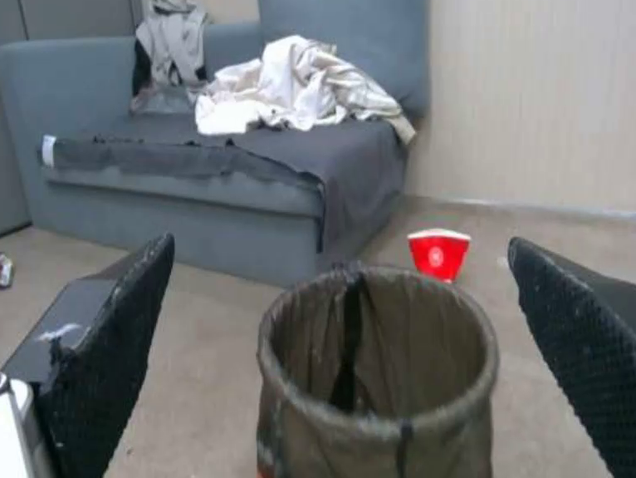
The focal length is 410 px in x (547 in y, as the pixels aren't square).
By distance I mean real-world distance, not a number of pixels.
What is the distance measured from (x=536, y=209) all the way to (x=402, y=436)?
4.550ft

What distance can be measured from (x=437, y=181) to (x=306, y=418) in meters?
1.402

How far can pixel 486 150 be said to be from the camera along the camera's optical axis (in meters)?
1.520

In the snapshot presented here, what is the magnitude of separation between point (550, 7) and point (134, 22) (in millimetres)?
1794

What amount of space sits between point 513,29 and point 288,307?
127.7 centimetres

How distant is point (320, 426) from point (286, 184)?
2.300ft

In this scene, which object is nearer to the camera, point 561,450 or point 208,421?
point 561,450

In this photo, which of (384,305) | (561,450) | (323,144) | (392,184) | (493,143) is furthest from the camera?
(493,143)

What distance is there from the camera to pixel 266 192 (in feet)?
3.347

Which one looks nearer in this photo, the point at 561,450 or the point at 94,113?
the point at 561,450

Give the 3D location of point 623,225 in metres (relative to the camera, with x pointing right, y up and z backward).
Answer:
(0.952, 0.031, -1.321)

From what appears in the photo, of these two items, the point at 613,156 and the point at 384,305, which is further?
the point at 613,156

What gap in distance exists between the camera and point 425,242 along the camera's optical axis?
1.064 meters

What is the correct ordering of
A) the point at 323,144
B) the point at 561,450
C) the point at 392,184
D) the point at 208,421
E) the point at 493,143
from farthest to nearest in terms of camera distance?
the point at 493,143
the point at 392,184
the point at 323,144
the point at 208,421
the point at 561,450

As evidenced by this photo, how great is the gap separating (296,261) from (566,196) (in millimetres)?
1006

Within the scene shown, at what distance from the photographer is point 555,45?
1357 millimetres

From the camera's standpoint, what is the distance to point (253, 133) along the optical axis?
1187 mm

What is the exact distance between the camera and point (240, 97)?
135.7 centimetres

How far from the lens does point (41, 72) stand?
1.533 meters

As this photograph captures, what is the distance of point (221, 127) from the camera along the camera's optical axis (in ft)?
4.096

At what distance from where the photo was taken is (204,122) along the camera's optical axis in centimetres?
129.8

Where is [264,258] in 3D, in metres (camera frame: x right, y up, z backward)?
(-0.147, -0.040, -1.103)

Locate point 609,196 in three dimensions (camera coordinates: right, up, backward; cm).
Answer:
(96.2, 10.5, -139.9)
